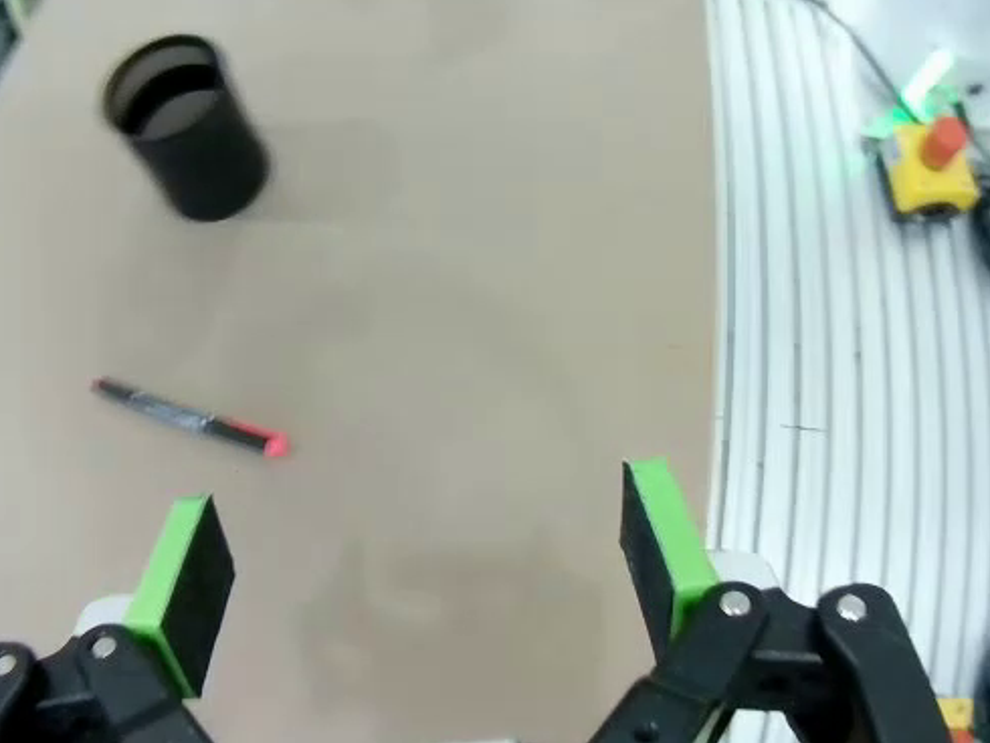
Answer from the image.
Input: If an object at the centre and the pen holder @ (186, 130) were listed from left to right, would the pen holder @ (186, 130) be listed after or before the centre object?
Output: before
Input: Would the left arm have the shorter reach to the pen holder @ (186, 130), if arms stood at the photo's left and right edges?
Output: yes
